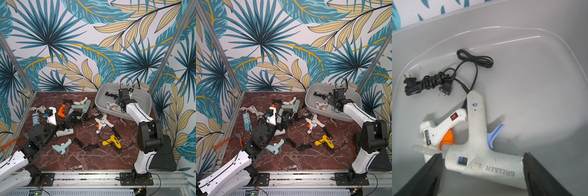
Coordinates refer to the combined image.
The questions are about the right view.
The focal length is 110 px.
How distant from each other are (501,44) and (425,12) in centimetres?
18.5

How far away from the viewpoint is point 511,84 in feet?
0.83

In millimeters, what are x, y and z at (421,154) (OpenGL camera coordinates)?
(-147, -112, -228)

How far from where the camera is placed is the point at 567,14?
0.23 meters

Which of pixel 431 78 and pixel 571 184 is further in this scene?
pixel 431 78

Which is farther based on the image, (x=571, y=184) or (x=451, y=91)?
(x=451, y=91)

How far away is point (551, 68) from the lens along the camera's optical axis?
0.26 metres

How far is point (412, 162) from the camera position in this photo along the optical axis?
22.3 centimetres

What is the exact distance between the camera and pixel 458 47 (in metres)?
0.28

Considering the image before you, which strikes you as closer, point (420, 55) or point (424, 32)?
point (424, 32)

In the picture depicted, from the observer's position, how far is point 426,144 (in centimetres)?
21.4

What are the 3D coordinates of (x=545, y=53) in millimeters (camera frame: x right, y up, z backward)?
(127, 96, -266)

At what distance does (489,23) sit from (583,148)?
0.29 metres

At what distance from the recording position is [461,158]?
187 mm

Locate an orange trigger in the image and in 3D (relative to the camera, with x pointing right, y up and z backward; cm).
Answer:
(448, 137), at (-8.7, -7.6, -22.3)

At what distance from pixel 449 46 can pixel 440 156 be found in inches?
9.90

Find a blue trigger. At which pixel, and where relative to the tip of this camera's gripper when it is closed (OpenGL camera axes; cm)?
(491, 137), offset (0.9, -1.9, -11.1)

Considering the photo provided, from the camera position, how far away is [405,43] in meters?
0.23

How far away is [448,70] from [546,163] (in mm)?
283
